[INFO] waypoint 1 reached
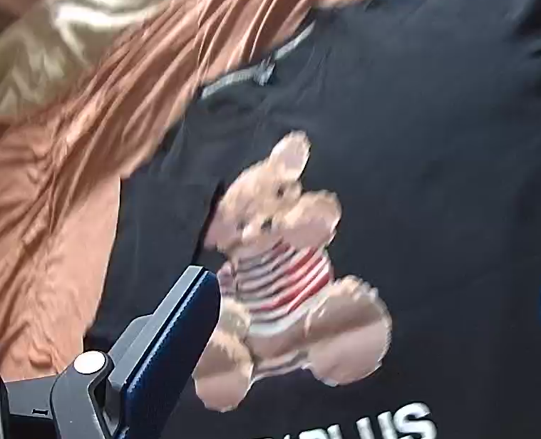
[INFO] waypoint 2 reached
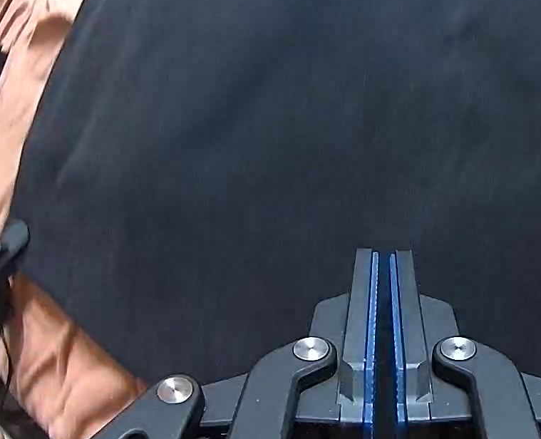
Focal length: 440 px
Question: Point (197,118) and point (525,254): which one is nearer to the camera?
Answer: Point (525,254).

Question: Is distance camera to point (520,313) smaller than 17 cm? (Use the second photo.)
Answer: Yes.

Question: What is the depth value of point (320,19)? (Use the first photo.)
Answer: 43.8 cm.

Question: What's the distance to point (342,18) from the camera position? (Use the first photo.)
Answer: 41.6 cm.

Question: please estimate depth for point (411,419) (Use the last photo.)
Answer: 6.8 cm.

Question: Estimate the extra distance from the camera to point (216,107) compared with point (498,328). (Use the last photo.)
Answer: 8.7 cm.

